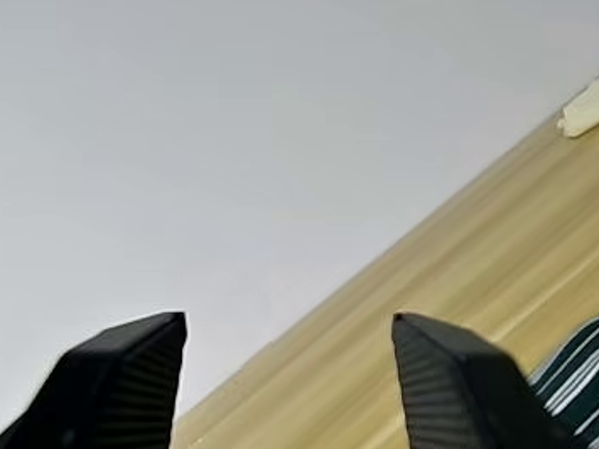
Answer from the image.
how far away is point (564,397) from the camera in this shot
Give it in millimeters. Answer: 276
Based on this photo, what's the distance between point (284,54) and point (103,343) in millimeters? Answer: 661
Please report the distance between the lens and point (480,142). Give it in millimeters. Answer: 754
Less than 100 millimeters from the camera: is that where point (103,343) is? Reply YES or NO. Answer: YES.
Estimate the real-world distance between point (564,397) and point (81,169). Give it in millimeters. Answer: 558
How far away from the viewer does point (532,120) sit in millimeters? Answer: 773
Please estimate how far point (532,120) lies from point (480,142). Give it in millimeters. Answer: 89
